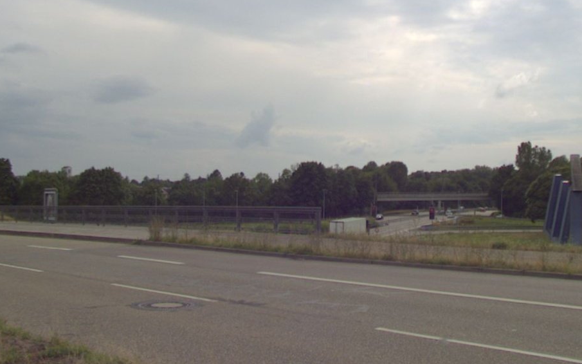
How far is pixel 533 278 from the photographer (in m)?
14.6

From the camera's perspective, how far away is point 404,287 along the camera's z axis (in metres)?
12.7

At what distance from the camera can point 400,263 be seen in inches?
663

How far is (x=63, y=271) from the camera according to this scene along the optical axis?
15.2 m

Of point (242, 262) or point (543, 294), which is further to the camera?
point (242, 262)

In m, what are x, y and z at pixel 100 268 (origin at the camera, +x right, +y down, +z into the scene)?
(-4.66, 2.06, 15.90)

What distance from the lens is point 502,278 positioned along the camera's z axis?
47.9ft

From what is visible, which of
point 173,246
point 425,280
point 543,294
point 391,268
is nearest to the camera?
point 543,294

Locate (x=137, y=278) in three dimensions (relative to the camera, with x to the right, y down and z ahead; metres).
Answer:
(-3.26, 2.00, 13.74)

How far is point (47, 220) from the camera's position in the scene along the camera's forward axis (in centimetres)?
3900

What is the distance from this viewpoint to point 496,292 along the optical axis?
39.8 feet

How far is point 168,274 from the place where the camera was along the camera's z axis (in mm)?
14710

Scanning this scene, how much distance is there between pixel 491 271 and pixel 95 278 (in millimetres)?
9042

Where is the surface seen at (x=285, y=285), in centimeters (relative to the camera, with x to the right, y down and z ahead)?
(-10, 197, 1263)

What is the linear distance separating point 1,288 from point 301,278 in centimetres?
601

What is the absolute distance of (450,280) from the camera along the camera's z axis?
13994 millimetres

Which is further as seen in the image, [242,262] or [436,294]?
[242,262]

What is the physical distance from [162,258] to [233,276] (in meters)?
5.67

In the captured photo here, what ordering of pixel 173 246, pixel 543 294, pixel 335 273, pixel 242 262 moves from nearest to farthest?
pixel 543 294 < pixel 335 273 < pixel 242 262 < pixel 173 246

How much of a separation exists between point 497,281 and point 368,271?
331cm

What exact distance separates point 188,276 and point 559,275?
8.34 m

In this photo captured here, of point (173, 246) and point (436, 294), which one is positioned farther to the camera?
point (173, 246)

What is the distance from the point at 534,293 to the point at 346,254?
6.99 meters
